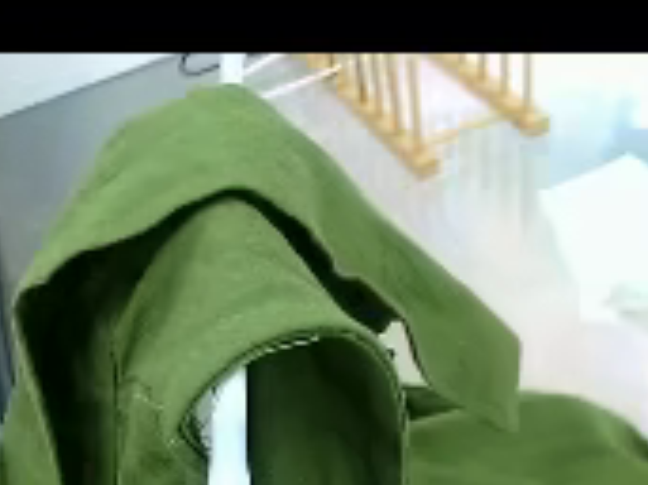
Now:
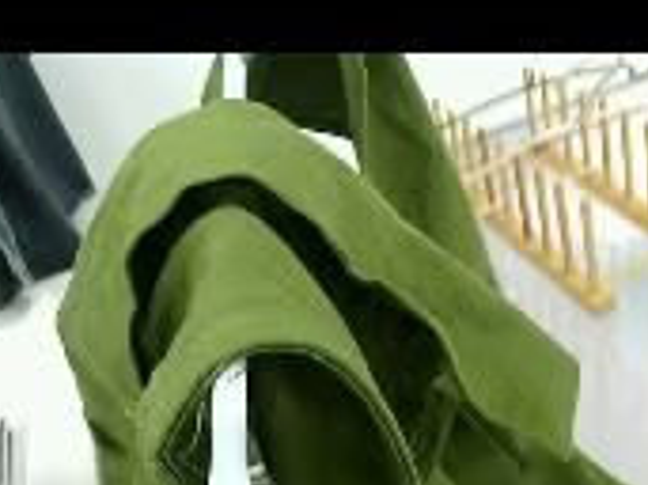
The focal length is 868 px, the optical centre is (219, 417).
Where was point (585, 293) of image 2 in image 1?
[412, 154]
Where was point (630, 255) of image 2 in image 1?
[458, 118]
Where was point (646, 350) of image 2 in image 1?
[464, 208]
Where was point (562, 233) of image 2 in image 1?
[394, 96]
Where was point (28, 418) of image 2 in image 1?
out of view
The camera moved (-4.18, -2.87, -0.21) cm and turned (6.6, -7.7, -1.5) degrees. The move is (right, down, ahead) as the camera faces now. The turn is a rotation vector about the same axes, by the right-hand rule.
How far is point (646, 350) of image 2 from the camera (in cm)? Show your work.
Match in image 1: (464, 208)
Lens distortion: small
Without the rotation = (464, 208) rotated by (-6.6, 7.7, 1.5) degrees = (593, 312)
Parallax in x = 593 − 646 = -53 px
Pixels from centre = 593 − 219 = 374 px
Depth = (focal length × move right − pixels from centre × move ahead) / parallax = (868 × (-4.18) − 374 × (-0.21)) / (-53) = (-3628.24 − (-78.54)) / (-53) = -3549.7 / (-53) = 67.0 cm
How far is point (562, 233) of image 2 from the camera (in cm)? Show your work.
Match in image 1: (394, 96)
Lens distortion: small
Without the rotation = (394, 96) rotated by (-6.6, 7.7, 1.5) degrees = (518, 202)
Parallax in x = 518 − 562 = -44 px
Pixels from centre = 518 − 219 = 299 px
Depth = (focal length × move right − pixels from centre × move ahead) / parallax = (868 × (-4.18) − 299 × (-0.21)) / (-44) = (-3628.24 − (-62.79)) / (-44) = -3565.45 / (-44) = 81.0 cm
